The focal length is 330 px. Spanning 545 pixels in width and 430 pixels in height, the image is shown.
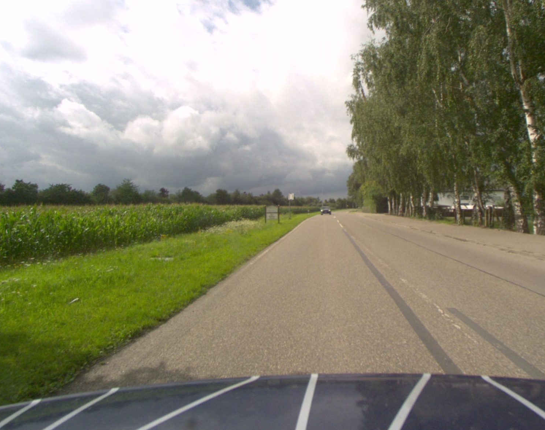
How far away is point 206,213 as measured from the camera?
24.7m

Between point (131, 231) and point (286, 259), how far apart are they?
8.78m

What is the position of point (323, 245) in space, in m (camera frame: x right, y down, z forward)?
(2.18, 1.24, 13.44)

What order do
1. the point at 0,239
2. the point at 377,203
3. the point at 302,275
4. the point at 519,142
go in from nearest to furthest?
the point at 302,275 → the point at 0,239 → the point at 519,142 → the point at 377,203

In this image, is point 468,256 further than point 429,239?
No

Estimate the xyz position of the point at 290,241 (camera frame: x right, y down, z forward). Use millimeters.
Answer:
(969, 1219, 15164)

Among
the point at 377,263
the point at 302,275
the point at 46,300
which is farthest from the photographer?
the point at 377,263

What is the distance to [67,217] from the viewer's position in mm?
13552

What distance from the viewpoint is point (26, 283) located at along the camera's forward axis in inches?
269

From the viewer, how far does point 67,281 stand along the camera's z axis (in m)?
6.98

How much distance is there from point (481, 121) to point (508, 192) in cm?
373

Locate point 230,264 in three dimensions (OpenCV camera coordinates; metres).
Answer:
(-1.07, 1.36, 9.43)

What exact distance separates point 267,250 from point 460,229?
11.0 m

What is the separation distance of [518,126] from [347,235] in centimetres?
902

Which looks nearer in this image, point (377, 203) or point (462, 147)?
point (462, 147)

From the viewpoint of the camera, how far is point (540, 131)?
9839 millimetres

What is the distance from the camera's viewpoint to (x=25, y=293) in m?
6.29

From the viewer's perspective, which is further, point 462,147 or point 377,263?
point 462,147

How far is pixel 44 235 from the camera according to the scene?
1176 cm

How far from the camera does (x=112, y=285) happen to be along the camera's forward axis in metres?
7.03

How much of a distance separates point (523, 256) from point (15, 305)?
1106 cm

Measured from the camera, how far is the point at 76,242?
13039 millimetres

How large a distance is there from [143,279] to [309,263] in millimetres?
4219
